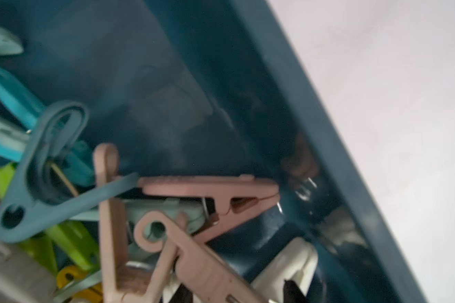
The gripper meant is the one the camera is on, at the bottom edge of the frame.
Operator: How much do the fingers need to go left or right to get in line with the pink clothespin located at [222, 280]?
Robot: Laterally, the pink clothespin located at [222, 280] lies away from the gripper tips by 0.007 metres to the left.
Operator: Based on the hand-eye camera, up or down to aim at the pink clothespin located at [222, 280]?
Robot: To point straight at the pink clothespin located at [222, 280], the robot's hand shifts in its camera picture up.
